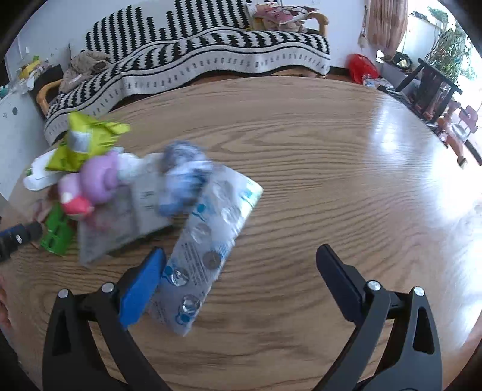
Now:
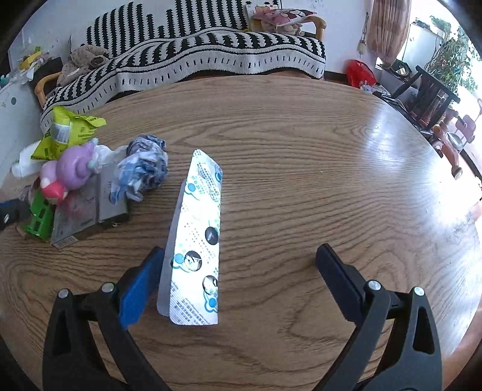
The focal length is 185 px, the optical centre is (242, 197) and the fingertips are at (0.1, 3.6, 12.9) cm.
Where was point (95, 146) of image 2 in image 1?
[119, 155]
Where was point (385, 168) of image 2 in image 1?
[392, 165]
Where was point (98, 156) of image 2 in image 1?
[127, 166]
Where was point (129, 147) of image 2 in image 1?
[167, 155]
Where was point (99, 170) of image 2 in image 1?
[129, 181]
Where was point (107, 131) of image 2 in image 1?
[125, 139]
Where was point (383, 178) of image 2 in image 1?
[390, 175]
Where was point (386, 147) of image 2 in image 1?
[396, 145]
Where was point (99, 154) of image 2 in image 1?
[128, 163]
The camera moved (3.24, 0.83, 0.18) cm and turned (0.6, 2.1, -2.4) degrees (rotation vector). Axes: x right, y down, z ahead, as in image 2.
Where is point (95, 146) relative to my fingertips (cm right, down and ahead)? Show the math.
Same point in image 1: (119, 155)
Lens distortion: too large to triangulate
Depth by eye ≈ 14.4 cm
Right of the camera ≈ -15.5 cm
Down from the camera ≈ -5.4 cm
Offset = (right, down, depth) - fingertips = (-15.5, -5.4, 14.4) - (0.1, 3.6, 12.9) = (-15.6, -9.0, 1.5) cm
Is that point where the fingertips would close? no
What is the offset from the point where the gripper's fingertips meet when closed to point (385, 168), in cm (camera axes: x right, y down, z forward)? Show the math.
Same point in image 1: (392, 165)
Lens distortion: too large to triangulate
Depth by eye ≈ 16.6 cm
Right of the camera ≈ 16.7 cm
Down from the camera ≈ -3.4 cm
Offset = (right, down, depth) - fingertips = (16.7, -3.4, 16.6) - (0.1, 3.6, 12.9) = (16.6, -7.0, 3.7) cm
Is that point where the fingertips would close? no
